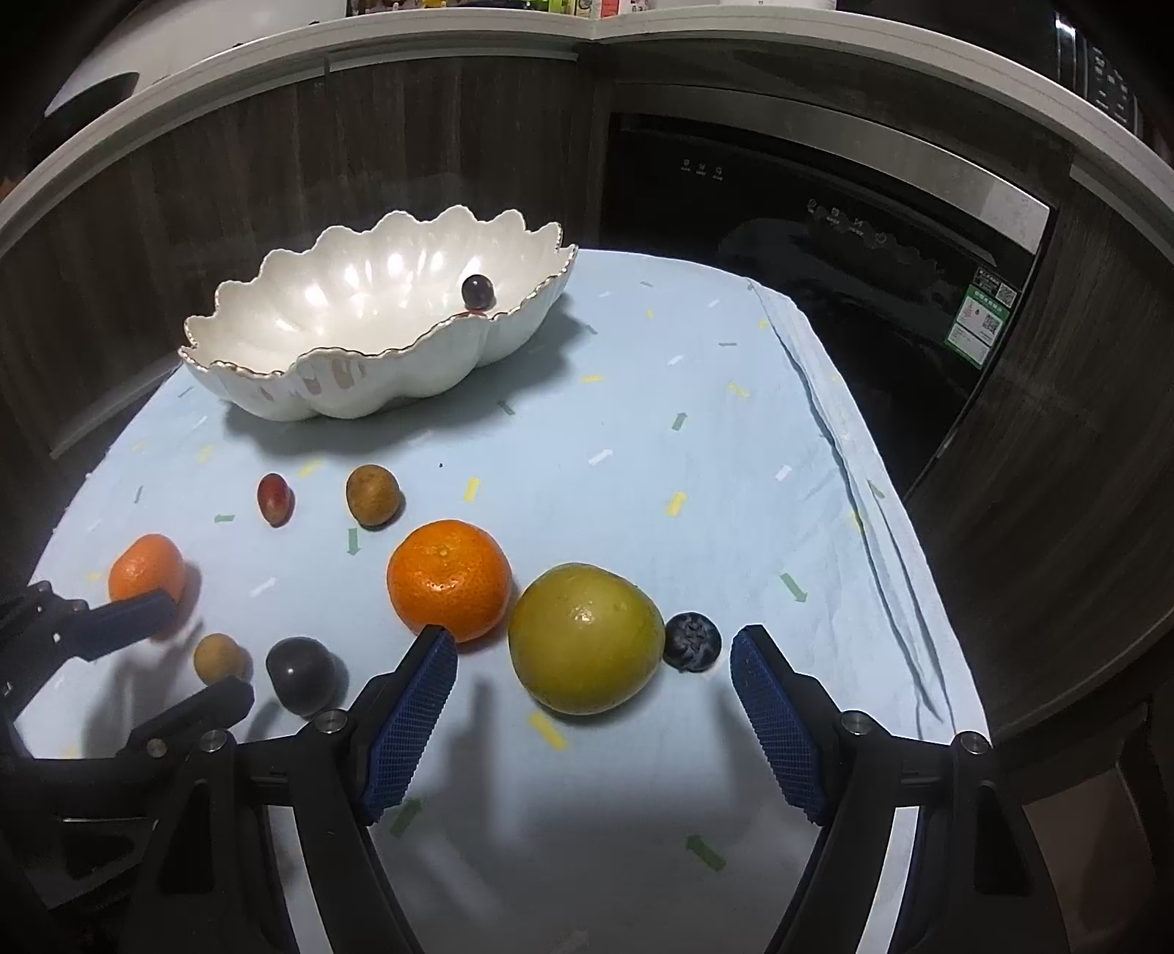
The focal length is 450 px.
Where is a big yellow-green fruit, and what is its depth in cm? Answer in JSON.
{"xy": [585, 634], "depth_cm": 11.9}
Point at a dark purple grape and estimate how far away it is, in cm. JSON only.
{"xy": [690, 637], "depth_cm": 15.1}
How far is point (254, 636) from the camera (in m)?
0.145
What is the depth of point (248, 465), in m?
0.209
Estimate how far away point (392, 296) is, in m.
0.337
